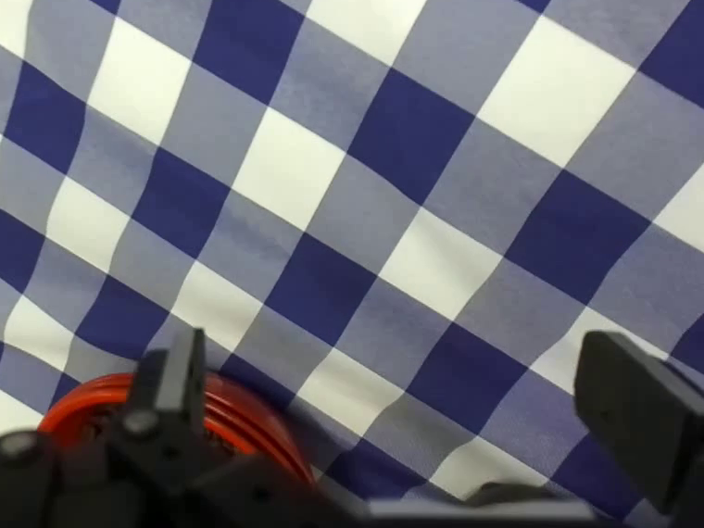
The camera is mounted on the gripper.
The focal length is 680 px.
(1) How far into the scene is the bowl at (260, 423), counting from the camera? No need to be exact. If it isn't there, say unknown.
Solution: roughly 33 centimeters
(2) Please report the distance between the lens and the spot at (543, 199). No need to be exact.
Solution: roughly 31 centimeters
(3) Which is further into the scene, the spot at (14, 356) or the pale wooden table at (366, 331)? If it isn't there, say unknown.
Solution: unknown
